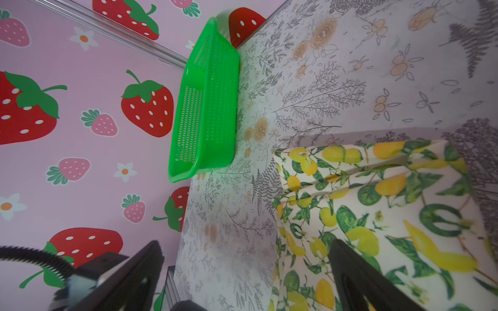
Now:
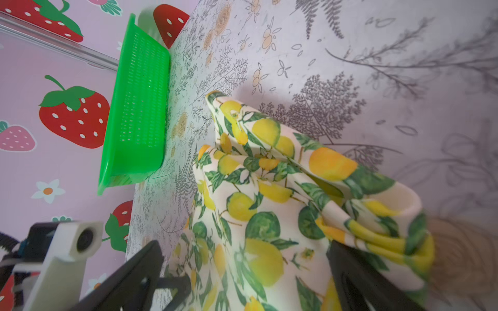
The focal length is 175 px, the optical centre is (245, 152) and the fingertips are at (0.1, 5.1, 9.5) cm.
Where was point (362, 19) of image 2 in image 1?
out of view
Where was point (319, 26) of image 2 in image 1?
[490, 67]
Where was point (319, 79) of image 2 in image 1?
[488, 124]
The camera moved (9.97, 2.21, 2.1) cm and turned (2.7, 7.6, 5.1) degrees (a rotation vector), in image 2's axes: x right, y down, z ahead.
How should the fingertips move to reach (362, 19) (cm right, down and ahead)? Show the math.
Same point in image 1: out of view, so can't triangulate
Depth by eye ≈ 10.9 cm
Right of the camera ≈ 7.3 cm
Down from the camera ≈ -7.8 cm
From the fingertips = (right, down, depth) − fingertips = (7.3, -7.8, 10.9) − (0.1, 5.1, 9.5) = (7.2, -12.9, 1.4) cm
Would the fingertips close on that exact spot? no
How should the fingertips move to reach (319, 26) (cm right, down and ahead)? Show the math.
Same point in image 1: (490, 67)
Lens distortion: small
With the camera's turn undone = (490, 67) rotated by (-2.7, -7.6, -5.1) degrees = (421, 72)
Disparity in x = 421 − 319 = 102 px
Pixels from centre = 421 − 245 = 176 px
Depth = (focal length × move right − pixels from centre × move ahead) ÷ disparity = (175 × 9.97 − 176 × 2.1) ÷ 102 = (1744.75 − 369.6) ÷ 102 = 1375.15 ÷ 102 = 13.5 cm
Right of the camera ≈ 5.6 cm
Down from the camera ≈ -9.1 cm
From the fingertips = (right, down, depth) − fingertips = (5.6, -9.1, 13.5) − (0.1, 5.1, 9.5) = (5.5, -14.2, 4.0) cm
Would the fingertips close on that exact spot? no
